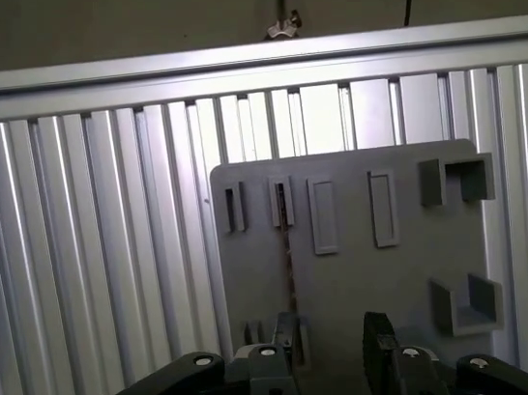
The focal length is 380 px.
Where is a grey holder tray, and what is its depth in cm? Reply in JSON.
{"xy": [384, 220], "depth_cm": 29.0}
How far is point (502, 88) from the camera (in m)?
0.301
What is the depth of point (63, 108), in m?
0.287
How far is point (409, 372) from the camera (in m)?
0.098
